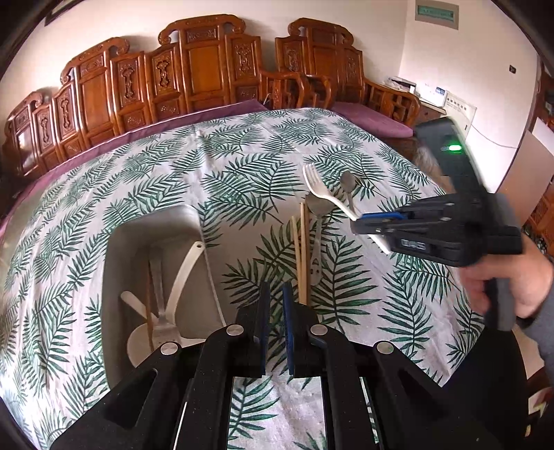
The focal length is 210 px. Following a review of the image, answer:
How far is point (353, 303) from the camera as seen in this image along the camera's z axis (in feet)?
0.73

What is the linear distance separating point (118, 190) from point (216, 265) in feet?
1.01

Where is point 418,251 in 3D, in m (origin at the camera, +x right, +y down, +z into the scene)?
(0.109, 0.012, 0.137)

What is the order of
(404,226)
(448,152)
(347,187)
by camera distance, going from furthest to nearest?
(347,187)
(404,226)
(448,152)

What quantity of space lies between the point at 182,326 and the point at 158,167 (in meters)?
0.36

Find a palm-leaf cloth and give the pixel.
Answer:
[215, 163]

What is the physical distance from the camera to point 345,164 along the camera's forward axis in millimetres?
422

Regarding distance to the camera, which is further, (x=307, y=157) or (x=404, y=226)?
(x=307, y=157)

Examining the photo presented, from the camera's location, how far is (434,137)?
0.336 ft

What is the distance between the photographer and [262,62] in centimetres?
100.2

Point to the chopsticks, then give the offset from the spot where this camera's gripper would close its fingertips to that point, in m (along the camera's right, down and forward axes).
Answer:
(303, 249), offset (0.033, -0.017, 0.131)

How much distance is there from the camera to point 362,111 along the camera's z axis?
3.529 ft

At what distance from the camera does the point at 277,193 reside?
0.34m

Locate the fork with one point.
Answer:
(322,190)

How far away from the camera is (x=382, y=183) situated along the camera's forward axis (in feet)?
1.27

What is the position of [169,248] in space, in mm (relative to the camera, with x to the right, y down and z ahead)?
(-142, 17, 256)

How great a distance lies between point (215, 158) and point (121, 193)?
21.6 cm

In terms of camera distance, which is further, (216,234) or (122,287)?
(216,234)

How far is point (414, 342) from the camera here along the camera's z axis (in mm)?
185

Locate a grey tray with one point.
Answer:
[114,263]

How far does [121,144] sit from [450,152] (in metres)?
1.22
